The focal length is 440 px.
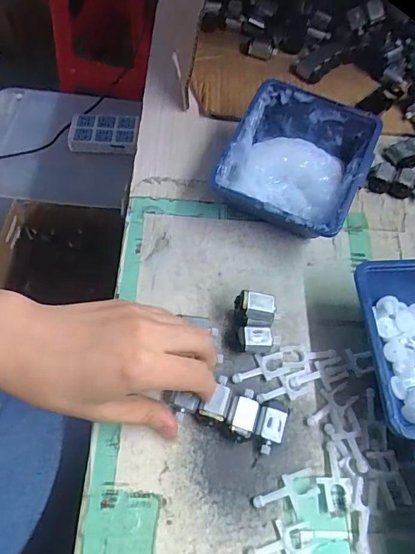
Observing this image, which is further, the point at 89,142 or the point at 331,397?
the point at 89,142

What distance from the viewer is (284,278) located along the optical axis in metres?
0.36

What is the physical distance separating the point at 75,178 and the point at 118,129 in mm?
142

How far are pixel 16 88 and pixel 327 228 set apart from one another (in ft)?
3.10

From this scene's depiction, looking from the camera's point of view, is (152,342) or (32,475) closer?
(152,342)

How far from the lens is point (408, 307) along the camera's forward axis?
1.095ft

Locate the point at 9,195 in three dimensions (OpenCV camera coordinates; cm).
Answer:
(-39.0, -15.9, 86.4)

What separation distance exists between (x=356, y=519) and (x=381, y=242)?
222 millimetres

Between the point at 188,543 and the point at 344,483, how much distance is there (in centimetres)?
10.4

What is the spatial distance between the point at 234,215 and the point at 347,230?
100mm

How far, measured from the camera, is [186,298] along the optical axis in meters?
0.34

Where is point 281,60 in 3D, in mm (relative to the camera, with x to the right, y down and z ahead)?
(85, -248, 501)

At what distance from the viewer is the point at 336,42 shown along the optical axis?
49.6 cm

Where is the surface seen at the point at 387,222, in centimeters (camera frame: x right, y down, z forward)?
(16.2, -4.9, 39.5)

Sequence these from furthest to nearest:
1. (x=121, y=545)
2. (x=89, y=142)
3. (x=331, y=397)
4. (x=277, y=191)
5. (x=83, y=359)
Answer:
(x=89, y=142)
(x=277, y=191)
(x=331, y=397)
(x=121, y=545)
(x=83, y=359)

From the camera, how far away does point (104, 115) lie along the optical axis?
97.2 centimetres

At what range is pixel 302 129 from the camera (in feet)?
1.31

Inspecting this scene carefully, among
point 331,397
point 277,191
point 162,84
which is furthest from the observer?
point 162,84

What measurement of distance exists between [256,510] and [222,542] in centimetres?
2.7

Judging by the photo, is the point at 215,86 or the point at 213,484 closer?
the point at 213,484

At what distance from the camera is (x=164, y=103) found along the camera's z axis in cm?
45.4

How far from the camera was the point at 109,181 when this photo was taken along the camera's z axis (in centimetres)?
93.0

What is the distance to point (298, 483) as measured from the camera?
278 mm
